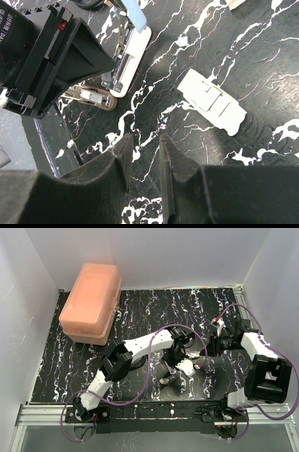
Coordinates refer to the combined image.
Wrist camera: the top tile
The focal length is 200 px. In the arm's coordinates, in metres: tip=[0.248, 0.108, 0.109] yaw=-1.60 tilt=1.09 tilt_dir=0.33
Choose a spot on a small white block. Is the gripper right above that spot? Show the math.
Small white block: pixel (211, 102)
Where the gripper would land: (195, 136)
Error right in the image ≈ 0.023 m
Error up in the image ≈ 0.036 m
Image right, in the arm's axes = (cos(yaw), sin(yaw)) = (cos(-1.60), sin(-1.60)) = (-0.029, -1.000)
Image up, in the arm's axes = (-sin(yaw), cos(yaw)) = (1.000, -0.029)
Move = error right × image right + error up × image up = 0.023 × (-0.029, -1.000) + 0.036 × (1.000, -0.029) = (0.035, -0.024) m
Target = tip + move = (0.248, 0.108) + (0.035, -0.024) = (0.283, 0.084) m
Length of the move = √(0.035² + (-0.024)²) = 0.042 m
Lined up (within 0.02 m)? 0.042 ≥ 0.02, so no
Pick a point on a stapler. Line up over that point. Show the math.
Stapler: pixel (131, 51)
Where the gripper would land: (195, 136)
Error right in the image ≈ -0.076 m
Error up in the image ≈ 0.112 m
Image right, in the arm's axes = (cos(yaw), sin(yaw)) = (cos(-1.60), sin(-1.60)) = (-0.029, -1.000)
Image up, in the arm's axes = (-sin(yaw), cos(yaw)) = (1.000, -0.029)
Move = error right × image right + error up × image up = -0.076 × (-0.029, -1.000) + 0.112 × (1.000, -0.029) = (0.114, 0.073) m
Target = tip + move = (0.248, 0.108) + (0.114, 0.073) = (0.362, 0.181) m
Length of the move = √(0.114² + 0.073²) = 0.135 m
Already lined up (within 0.02 m)? 0.135 ≥ 0.02, so no
